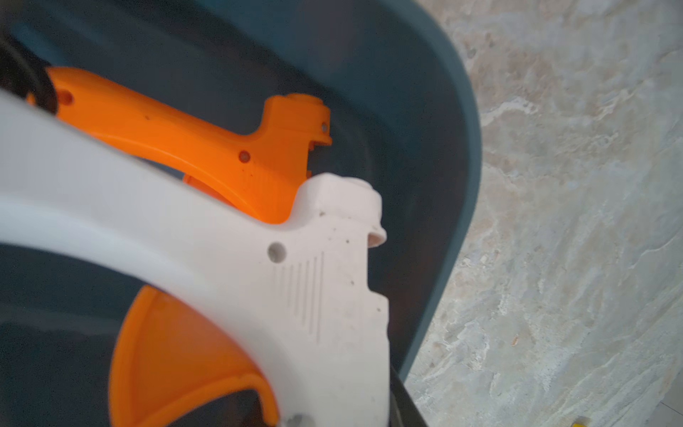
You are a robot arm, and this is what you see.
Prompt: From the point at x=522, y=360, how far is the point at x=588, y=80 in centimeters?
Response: Around 22.1 cm

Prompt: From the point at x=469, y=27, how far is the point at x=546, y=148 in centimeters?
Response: Around 10.1 cm

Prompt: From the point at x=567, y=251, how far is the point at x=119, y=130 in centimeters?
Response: Around 30.9 cm

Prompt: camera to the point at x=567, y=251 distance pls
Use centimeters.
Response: Around 20.6 cm

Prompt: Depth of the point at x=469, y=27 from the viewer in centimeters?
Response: Around 13.9 cm

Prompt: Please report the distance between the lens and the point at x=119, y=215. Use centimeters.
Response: Around 4.7 cm

